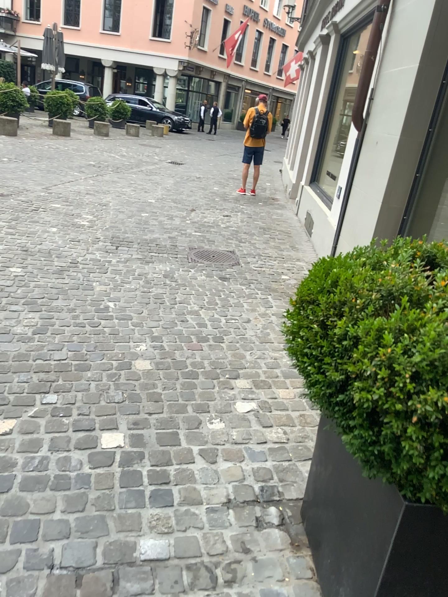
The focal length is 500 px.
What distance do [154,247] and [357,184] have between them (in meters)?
2.03

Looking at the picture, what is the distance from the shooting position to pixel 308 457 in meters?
2.10

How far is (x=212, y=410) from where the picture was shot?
2379mm

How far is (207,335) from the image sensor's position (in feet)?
10.4

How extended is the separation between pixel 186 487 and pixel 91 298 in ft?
6.44

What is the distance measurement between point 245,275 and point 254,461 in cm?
262

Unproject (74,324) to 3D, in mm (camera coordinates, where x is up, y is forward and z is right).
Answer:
(-201, 3092, -927)

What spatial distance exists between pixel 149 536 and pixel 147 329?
5.43 feet

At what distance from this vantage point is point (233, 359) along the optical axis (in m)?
2.91

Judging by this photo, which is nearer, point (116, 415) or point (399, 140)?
point (116, 415)

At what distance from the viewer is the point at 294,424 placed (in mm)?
2307

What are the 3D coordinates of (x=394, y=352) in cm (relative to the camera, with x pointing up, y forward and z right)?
(-12, 98, 34)

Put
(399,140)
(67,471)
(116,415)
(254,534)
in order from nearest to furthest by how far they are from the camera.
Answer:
(254,534) < (67,471) < (116,415) < (399,140)

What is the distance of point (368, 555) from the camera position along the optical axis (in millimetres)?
1198

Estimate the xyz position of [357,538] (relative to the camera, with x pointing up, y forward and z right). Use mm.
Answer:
(-631, 1266, 342)

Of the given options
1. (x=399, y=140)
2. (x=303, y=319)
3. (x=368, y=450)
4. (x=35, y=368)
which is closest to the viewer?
(x=368, y=450)

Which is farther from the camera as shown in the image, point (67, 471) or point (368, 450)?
point (67, 471)

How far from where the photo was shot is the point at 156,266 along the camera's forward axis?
4.42m

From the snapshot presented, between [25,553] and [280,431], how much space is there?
3.76 ft

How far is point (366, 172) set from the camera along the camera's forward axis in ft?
13.2

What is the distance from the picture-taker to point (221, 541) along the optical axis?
165 cm

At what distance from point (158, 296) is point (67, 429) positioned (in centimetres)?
172

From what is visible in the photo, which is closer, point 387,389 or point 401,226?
point 387,389
